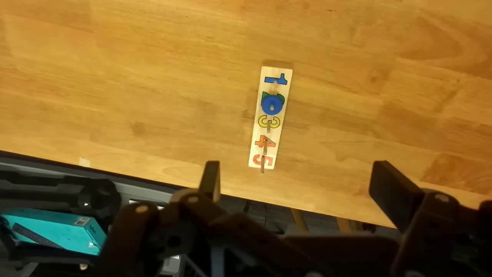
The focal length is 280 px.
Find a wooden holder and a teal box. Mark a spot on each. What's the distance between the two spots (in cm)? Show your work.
Wooden holder: pixel (274, 133), depth: about 55.2 cm
Teal box: pixel (57, 229), depth: about 101.0 cm
Offset across the image: about 80.2 cm
Depth offset = 101.0 - 55.2 = 45.8 cm
Distance = sqrt(offset across the image^2 + depth offset^2) = sqrt(80.2^2 + 45.8^2) = 92.4 cm
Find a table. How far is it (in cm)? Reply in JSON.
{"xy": [153, 96], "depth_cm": 53.4}
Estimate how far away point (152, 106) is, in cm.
54.6
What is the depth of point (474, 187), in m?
0.59
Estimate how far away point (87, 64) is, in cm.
51.2
